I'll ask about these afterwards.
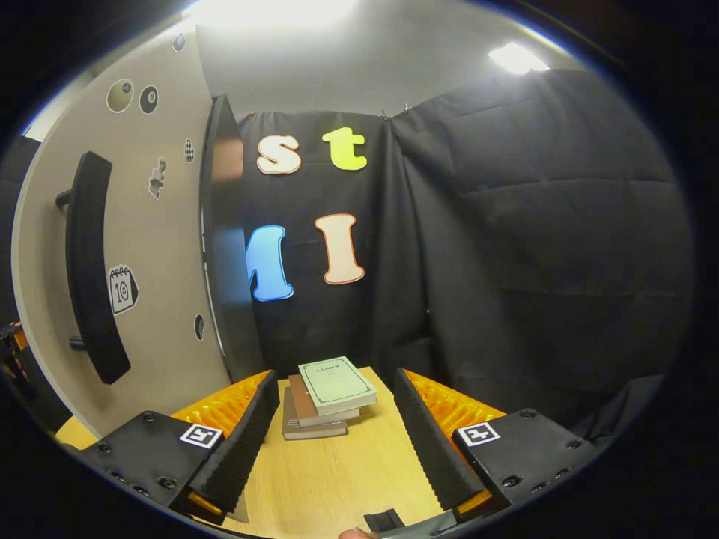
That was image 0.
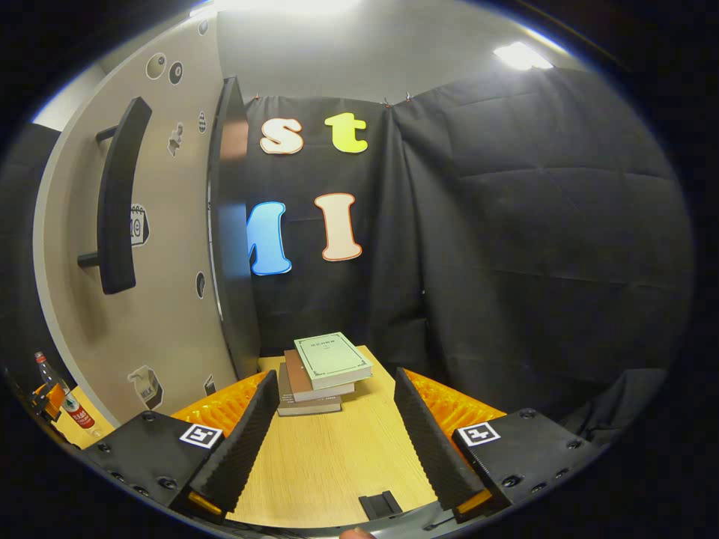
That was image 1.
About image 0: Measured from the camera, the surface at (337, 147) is 85 centimetres away.
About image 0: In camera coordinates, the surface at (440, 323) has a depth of 81 centimetres.
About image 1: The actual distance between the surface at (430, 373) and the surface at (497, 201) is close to 77 centimetres.
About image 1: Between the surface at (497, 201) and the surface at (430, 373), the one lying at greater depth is the surface at (430, 373).
